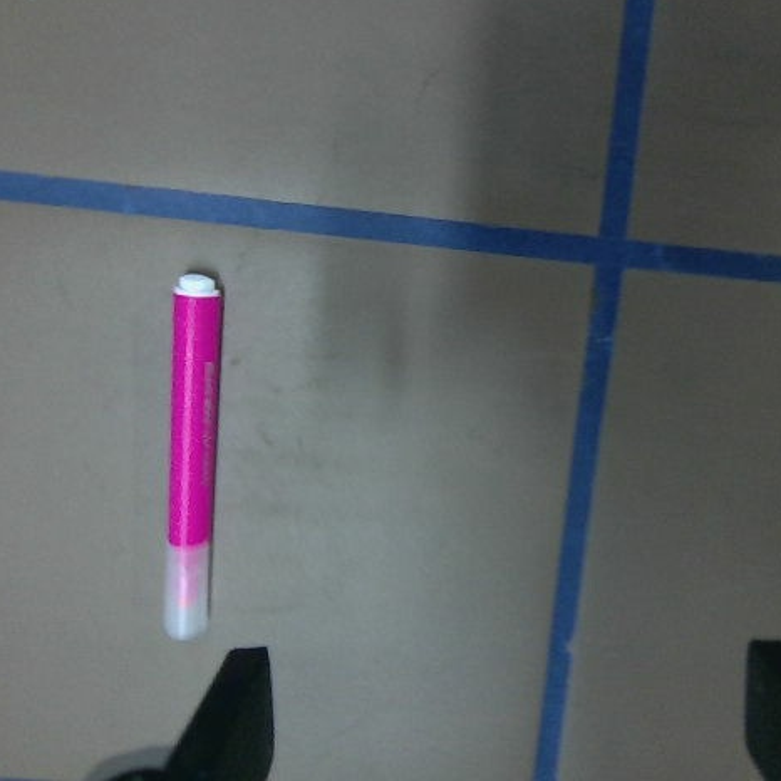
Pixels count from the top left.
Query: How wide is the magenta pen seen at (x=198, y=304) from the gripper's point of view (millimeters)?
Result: 15 mm
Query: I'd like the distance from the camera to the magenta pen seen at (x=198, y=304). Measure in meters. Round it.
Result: 0.26 m
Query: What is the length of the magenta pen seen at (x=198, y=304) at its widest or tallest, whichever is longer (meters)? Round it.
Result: 0.14 m
